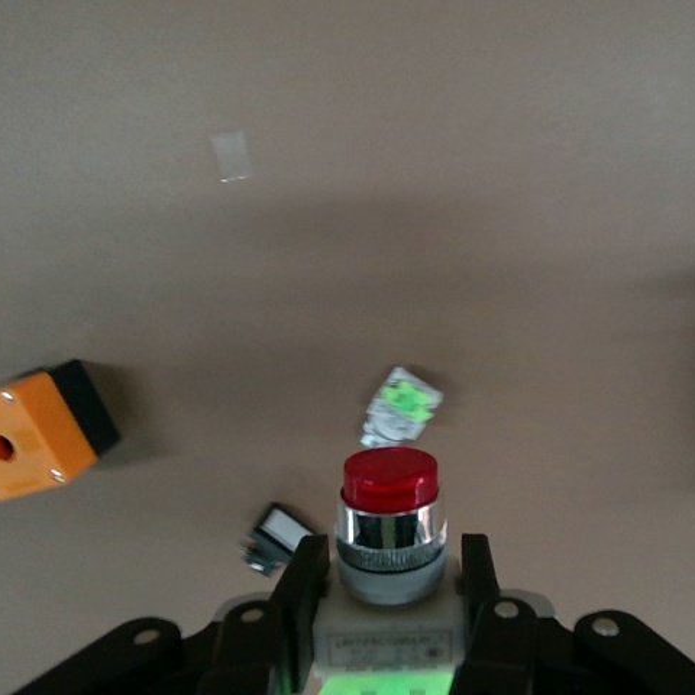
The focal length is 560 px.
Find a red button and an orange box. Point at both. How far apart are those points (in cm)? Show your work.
Red button: pixel (391, 478), depth ≈ 13.2 cm
Orange box: pixel (38, 430), depth ≈ 39.0 cm
Gap across the image ≈ 26.7 cm
Depth gap = 39.0 - 13.2 = 25.8 cm
Straight-line distance = sqrt(gap across the image^2 + depth gap^2) = sqrt(26.7^2 + 25.8^2) = 37.1 cm
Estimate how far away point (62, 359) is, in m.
0.442
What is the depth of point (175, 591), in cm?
51.3
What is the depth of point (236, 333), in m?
0.417
